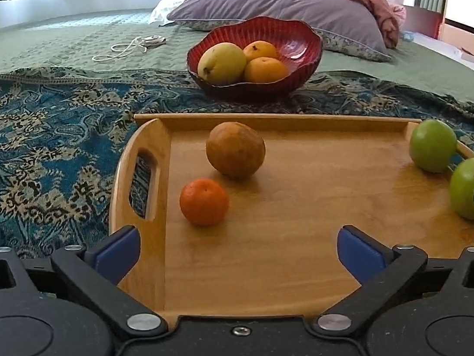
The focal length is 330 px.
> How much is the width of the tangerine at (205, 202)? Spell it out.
four centimetres
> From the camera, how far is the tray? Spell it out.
thirty-one centimetres
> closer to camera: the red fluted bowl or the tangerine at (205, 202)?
the tangerine
